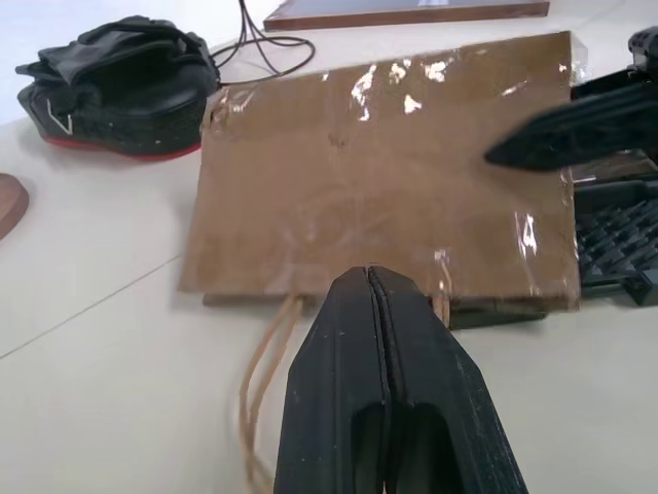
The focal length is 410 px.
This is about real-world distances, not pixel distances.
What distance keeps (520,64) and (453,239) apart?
0.089 m

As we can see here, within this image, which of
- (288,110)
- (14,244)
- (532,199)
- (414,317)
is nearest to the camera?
(414,317)

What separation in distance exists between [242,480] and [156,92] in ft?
1.050

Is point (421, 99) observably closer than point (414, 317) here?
No

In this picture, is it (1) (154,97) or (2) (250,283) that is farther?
(1) (154,97)

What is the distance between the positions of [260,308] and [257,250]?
32 millimetres

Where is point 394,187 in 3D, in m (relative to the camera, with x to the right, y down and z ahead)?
(0.034, -0.031, 0.205)

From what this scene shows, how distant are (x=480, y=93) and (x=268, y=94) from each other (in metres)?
0.116

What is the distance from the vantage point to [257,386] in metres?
0.190

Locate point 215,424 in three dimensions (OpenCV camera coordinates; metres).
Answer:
(-0.050, 0.078, 0.179)

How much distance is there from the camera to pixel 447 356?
64mm

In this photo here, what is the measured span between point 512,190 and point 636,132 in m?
0.050

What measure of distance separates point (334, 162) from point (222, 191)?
0.071m

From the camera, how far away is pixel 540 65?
18.6 cm

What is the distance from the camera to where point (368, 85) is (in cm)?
21.4

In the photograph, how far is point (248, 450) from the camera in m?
0.169

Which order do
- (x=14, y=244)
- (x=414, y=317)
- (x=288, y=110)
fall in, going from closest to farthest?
(x=414, y=317), (x=288, y=110), (x=14, y=244)

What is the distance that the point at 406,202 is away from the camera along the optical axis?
20.1 centimetres

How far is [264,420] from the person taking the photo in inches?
6.99

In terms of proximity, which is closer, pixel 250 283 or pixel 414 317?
pixel 414 317

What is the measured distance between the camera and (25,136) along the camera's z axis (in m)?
0.462

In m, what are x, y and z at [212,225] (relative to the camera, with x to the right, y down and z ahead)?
(-0.068, -0.014, 0.237)

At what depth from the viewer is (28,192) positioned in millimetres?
365
